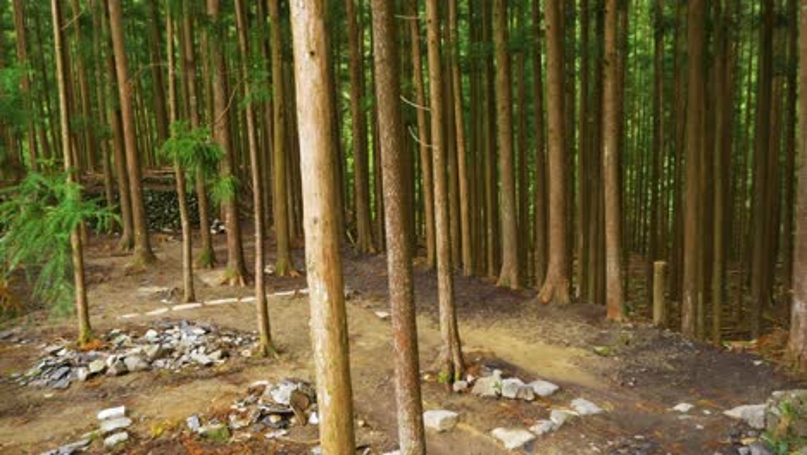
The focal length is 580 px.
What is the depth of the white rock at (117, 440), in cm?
646.1
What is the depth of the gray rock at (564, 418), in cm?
710.5
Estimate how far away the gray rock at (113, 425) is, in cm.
679.3
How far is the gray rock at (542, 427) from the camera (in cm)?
685.9
